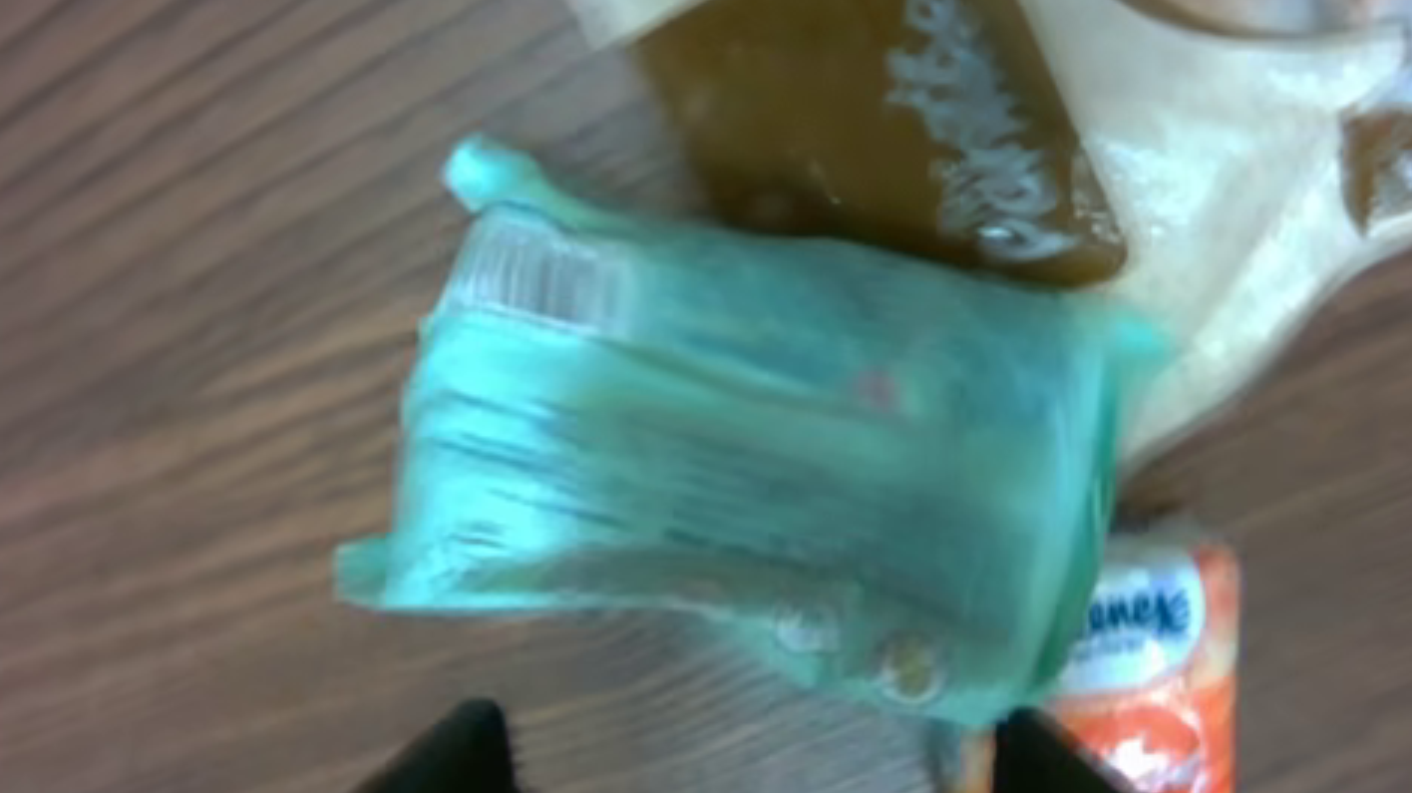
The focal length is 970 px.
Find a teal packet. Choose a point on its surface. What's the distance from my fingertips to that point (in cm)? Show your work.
Where the fingertips would meet: at (758, 753), depth ≈ 9.5 cm
Teal packet: at (764, 432), depth ≈ 15.8 cm
Forward = object depth - fingertip depth = 15.8 - 9.5 = 6.3 cm
Right of the fingertips ≈ 0.1 cm
Down from the fingertips ≈ -2.9 cm
Total distance = sqrt(forward^2 + right^2 + down^2) = sqrt(6.3^2 + 0.1^2 + (-2.9)^2) = 6.9 cm
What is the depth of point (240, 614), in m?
0.21
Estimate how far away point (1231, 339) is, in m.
0.18
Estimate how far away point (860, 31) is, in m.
0.17
